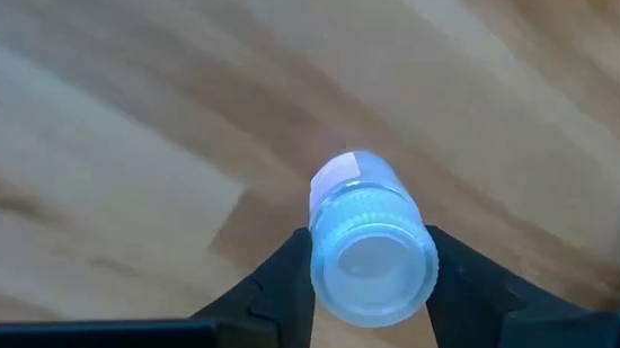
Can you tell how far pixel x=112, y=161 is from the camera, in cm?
14.1
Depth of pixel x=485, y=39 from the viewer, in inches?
5.3
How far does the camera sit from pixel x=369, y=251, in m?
0.079
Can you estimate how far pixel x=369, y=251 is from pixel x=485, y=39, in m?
0.102
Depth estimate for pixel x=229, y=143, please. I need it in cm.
14.1
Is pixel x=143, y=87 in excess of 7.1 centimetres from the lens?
yes
